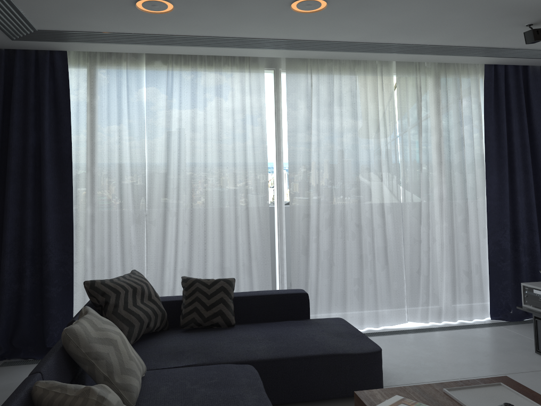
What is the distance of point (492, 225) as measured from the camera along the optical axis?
474 cm

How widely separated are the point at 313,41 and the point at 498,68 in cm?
216

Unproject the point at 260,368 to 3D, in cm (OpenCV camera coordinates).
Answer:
(-6, 97, 287)

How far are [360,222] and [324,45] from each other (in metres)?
1.67

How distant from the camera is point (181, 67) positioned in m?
4.23

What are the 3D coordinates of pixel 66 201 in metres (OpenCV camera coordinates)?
(-1.74, -0.01, 4.01)

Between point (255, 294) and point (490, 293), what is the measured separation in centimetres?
252

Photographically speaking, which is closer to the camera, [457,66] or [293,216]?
[293,216]

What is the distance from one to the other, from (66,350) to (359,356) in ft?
5.54

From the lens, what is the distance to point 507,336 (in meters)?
4.21

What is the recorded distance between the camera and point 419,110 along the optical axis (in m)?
4.55

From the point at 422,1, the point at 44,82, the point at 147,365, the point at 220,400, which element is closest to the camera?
the point at 220,400

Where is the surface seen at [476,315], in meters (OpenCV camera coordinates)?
(2.03, 1.10, 4.75)

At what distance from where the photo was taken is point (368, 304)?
4544 millimetres

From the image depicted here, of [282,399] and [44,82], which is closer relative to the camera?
[282,399]

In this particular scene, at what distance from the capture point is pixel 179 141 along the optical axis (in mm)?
4225

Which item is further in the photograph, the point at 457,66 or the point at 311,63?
the point at 457,66

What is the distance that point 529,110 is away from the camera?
4.83m

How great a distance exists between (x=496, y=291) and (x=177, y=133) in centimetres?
346

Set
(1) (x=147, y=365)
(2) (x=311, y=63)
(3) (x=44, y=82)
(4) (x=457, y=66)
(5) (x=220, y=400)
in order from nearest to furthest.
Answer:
1. (5) (x=220, y=400)
2. (1) (x=147, y=365)
3. (3) (x=44, y=82)
4. (2) (x=311, y=63)
5. (4) (x=457, y=66)

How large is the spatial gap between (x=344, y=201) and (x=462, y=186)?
1.23 meters

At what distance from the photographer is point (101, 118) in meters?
4.15

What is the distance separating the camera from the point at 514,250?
482 centimetres
